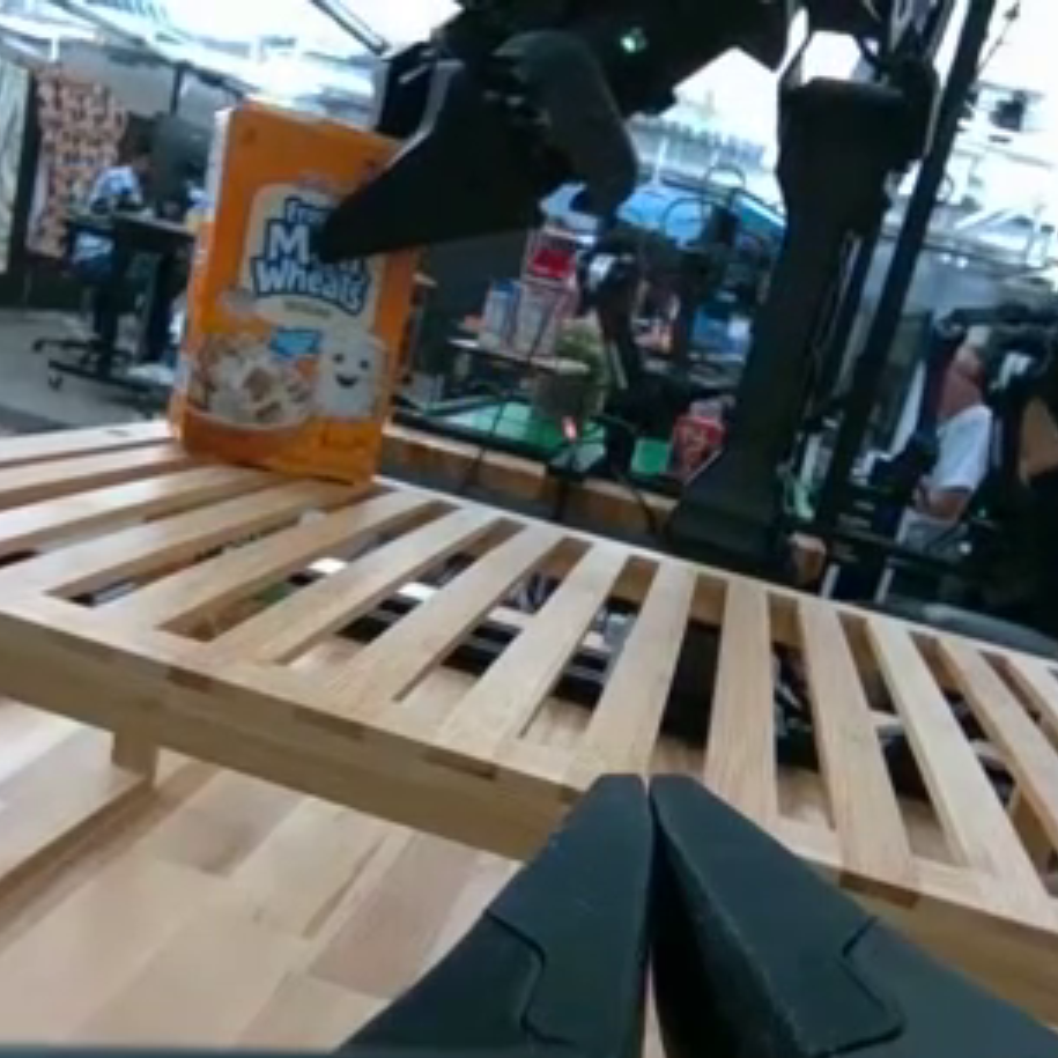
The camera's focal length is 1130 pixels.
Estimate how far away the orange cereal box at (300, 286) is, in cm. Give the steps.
Physical span: about 11.5 cm
Opposite edges: (269, 466), (330, 121)
Span in pixels = sqrt((330 - 269)^2 + (466 - 121)^2) = 350 px
Distance = focal length * physical span / span in pixels = 1130 * 11.5 / 350 = 37.1 cm
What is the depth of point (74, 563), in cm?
26.4
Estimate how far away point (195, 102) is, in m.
4.62
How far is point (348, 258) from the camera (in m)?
0.38
